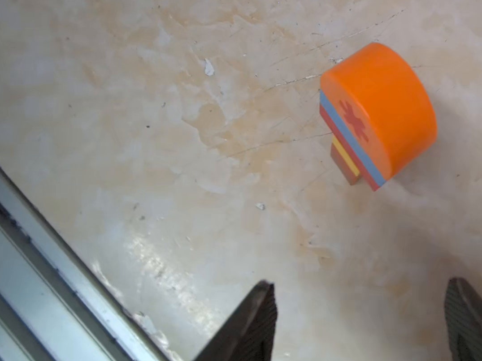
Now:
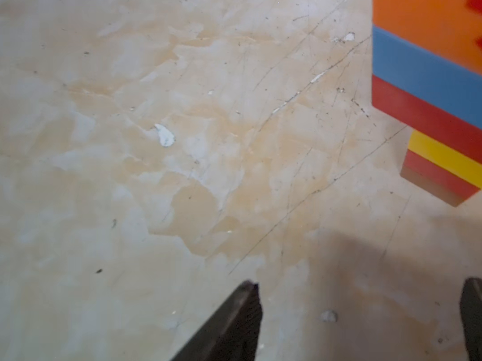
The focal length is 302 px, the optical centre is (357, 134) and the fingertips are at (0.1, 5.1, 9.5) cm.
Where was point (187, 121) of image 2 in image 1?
[224, 66]
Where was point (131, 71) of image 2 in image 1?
[202, 18]
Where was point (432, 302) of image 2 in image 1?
[315, 224]
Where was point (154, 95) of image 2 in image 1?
[211, 40]
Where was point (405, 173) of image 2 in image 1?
[331, 155]
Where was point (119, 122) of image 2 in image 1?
[185, 46]
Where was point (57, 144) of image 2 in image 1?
[144, 42]
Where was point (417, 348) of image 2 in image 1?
[296, 241]
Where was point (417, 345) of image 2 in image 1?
[297, 240]
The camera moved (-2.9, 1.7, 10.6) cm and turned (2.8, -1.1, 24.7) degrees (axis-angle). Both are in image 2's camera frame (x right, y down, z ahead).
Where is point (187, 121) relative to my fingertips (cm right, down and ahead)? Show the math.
Same point in image 1: (224, 66)
Lens distortion: small, but non-square pixels can throw off triangulation
Depth: about 17.2 cm
Right of the camera = (x - centre x) * depth / focal length = (187 - 357) * 17.2 / 302 = -9.7 cm
Down from the camera = (y - centre y) * depth / focal length = (121 - 134) * 17.2 / 302 = -0.7 cm
From the fingertips = (right, down, depth) - fingertips = (-9.7, -0.7, 17.2) - (0.1, 5.1, 9.5) = (-9.8, -5.8, 7.7) cm
Would closing now pinch that exact spot? no
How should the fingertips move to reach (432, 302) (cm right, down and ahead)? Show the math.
Same point in image 1: (315, 224)
Lens distortion: small
Corrected for the turn = (315, 224) rotated by (-2.8, 1.1, -24.7) degrees = (365, 248)
Shift in x = 365 - 432 = -67 px
Pixels from centre = 365 - 357 = 8 px
Depth = (focal length * move right - pixels from centre * move ahead) / shift = (302 * (-2.9) - 8 * 10.6) / (-67) = (-875.8 - 84.8) / (-67) = -960.6 / (-67) = 14.3 cm
Right of the camera: about 3.6 cm
Down from the camera: about 7.4 cm
From the fingertips = (right, down, depth) - fingertips = (3.6, 7.4, 14.3) - (0.1, 5.1, 9.5) = (3.5, 2.3, 4.8) cm
Would closing now pinch that exact spot? no
